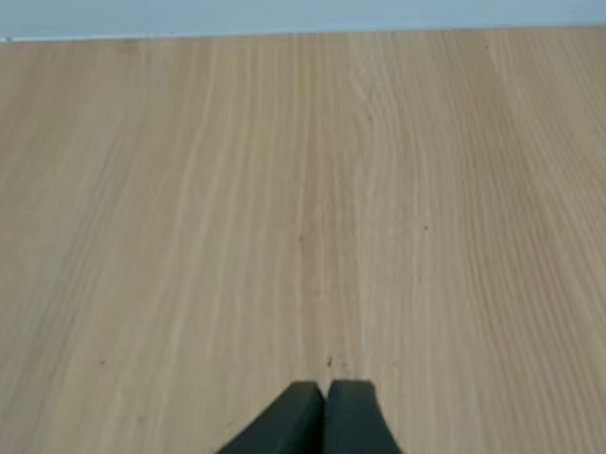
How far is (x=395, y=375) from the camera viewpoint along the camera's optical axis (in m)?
0.251

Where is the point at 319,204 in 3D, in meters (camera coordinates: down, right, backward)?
(-0.010, 0.008, -0.321)

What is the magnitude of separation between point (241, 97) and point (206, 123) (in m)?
0.028

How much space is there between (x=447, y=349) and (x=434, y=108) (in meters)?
0.157

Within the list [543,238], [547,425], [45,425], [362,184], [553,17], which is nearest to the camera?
[547,425]

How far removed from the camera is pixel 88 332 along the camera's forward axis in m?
0.278

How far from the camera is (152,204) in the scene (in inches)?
12.99

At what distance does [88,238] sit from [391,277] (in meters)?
0.130

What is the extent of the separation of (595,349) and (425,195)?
10.4cm

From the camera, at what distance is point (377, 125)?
1.189ft

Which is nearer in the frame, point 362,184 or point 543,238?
point 543,238

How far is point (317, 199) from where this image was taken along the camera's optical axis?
1.063ft

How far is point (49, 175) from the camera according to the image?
352 millimetres

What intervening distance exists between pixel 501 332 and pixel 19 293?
18.6 centimetres

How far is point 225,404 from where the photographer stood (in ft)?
0.817

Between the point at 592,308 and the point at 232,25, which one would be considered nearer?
the point at 592,308

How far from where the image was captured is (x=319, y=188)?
329 millimetres

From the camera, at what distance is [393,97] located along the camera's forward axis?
1.247ft

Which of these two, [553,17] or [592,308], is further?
[553,17]

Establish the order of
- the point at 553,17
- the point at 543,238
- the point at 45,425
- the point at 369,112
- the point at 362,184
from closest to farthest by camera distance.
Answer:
the point at 45,425 < the point at 543,238 < the point at 362,184 < the point at 369,112 < the point at 553,17

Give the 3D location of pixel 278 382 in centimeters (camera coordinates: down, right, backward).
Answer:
(5.4, -0.8, -25.3)

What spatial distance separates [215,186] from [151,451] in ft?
0.437

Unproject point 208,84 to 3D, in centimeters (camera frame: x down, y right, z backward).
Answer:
(-7.8, -5.0, -40.2)
